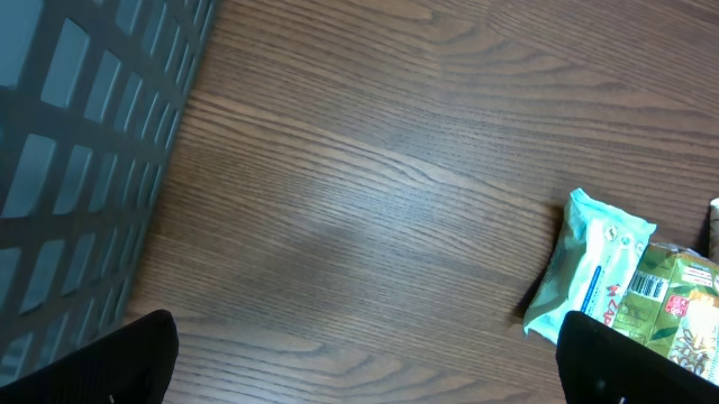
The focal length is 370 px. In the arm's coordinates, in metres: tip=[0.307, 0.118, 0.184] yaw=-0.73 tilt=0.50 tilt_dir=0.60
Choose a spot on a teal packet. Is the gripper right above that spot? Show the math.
Teal packet: at (604, 235)
Where the gripper would land: (327, 251)
Gap right in the image ≈ 0.213 m
Gap up in the image ≈ 0.015 m
Image right, in the arm's axes = (cos(yaw), sin(yaw)) = (cos(-0.73), sin(-0.73)) = (0.745, -0.667)
Image up, in the arm's axes = (-sin(yaw), cos(yaw)) = (0.667, 0.745)
Move = gap right × image right + gap up × image up = 0.213 × (0.745, -0.667) + 0.015 × (0.667, 0.745) = (0.169, -0.131) m
New position = tip + move = (0.307, 0.118) + (0.169, -0.131) = (0.476, -0.013) m
Distance to move = √(0.169² + (-0.131)²) = 0.214 m
Lined up (within 0.02 m)? 0.214 ≥ 0.02, so no
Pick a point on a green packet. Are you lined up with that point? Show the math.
Green packet: at (667, 314)
Where the gripper would land: (327, 251)
Gap right in the image ≈ 0.273 m
Gap up in the image ≈ -0.049 m
Image right, in the arm's axes = (cos(yaw), sin(yaw)) = (cos(-0.73), sin(-0.73)) = (0.745, -0.667)
Image up, in the arm's axes = (-sin(yaw), cos(yaw)) = (0.667, 0.745)
Move = gap right × image right + gap up × image up = 0.273 × (0.745, -0.667) + (-0.049) × (0.667, 0.745) = (0.171, -0.219) m
New position = tip + move = (0.307, 0.118) + (0.171, -0.219) = (0.478, -0.101) m
Distance to move = √(0.171² + (-0.219)²) = 0.278 m
Lined up (within 0.02 m)? 0.278 ≥ 0.02, so no
